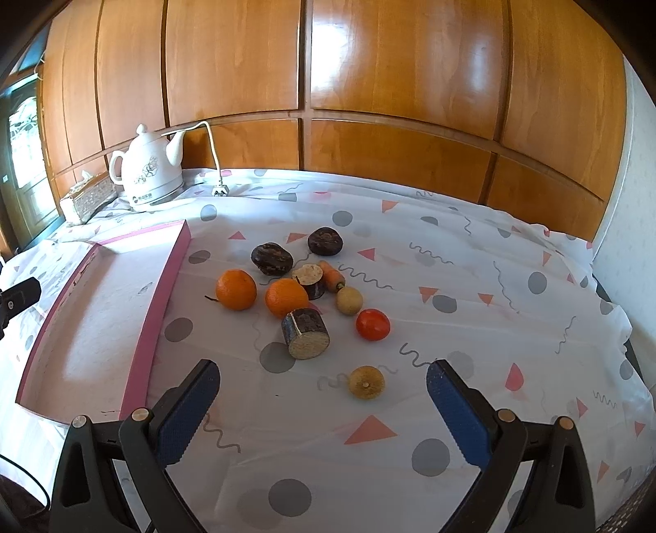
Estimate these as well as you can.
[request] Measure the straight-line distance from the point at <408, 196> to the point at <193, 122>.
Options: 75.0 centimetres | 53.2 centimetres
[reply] 53.2 centimetres
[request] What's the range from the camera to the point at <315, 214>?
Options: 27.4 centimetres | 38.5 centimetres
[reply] 38.5 centimetres
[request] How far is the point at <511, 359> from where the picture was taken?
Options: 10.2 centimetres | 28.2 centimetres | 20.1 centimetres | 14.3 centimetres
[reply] 20.1 centimetres
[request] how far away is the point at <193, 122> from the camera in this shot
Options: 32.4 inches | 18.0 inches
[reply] 18.0 inches
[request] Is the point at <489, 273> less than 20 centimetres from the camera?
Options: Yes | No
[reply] No
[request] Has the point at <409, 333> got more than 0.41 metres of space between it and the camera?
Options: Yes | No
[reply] No
